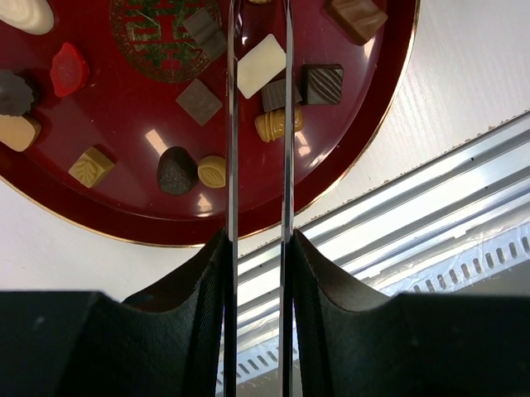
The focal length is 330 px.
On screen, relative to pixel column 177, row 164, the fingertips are lower.
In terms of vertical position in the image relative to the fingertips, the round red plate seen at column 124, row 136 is further up.
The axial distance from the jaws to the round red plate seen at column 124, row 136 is 103 mm.
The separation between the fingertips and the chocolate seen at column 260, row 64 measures 114 mm.
